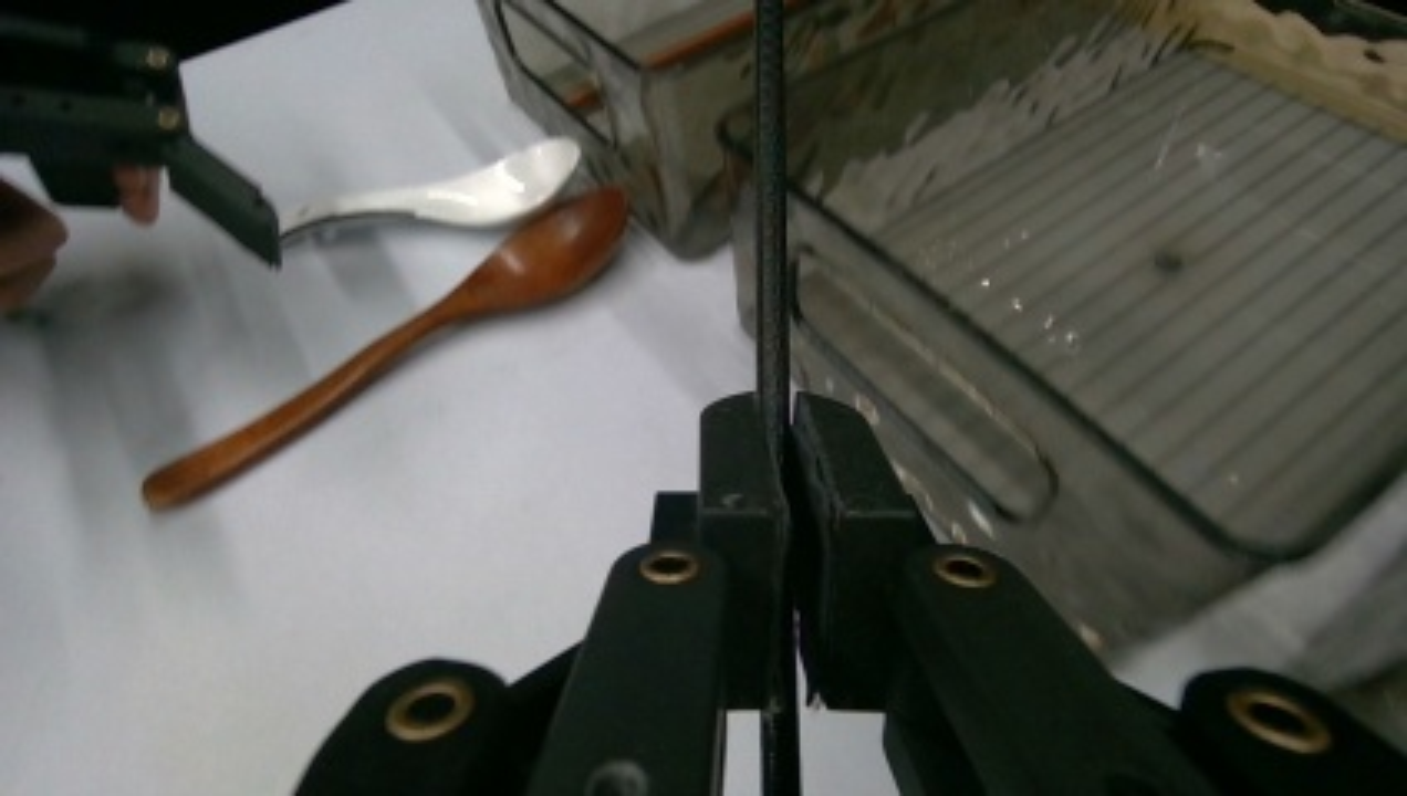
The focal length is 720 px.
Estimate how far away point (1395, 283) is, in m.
0.23
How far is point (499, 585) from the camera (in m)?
0.20
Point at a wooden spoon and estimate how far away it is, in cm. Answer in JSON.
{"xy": [549, 257], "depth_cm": 25.6}
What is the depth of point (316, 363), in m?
0.26
